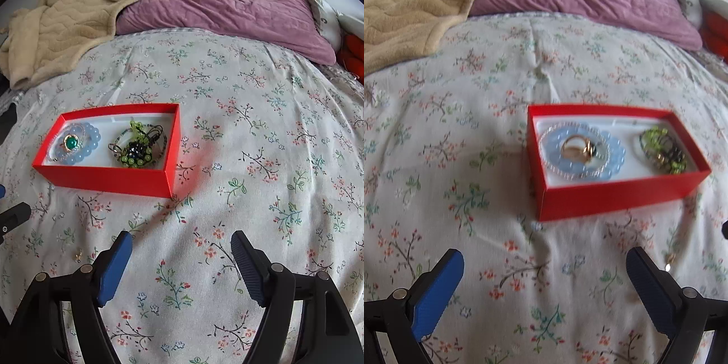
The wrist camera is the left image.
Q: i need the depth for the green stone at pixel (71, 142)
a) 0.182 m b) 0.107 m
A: a
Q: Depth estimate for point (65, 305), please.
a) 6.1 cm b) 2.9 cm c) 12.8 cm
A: c
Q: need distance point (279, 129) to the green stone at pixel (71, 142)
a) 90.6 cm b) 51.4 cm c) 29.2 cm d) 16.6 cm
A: c
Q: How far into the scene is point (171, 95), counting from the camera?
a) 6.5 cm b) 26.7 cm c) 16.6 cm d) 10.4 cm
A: b
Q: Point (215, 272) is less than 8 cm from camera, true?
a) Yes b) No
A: b
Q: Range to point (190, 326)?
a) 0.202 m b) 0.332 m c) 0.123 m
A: c
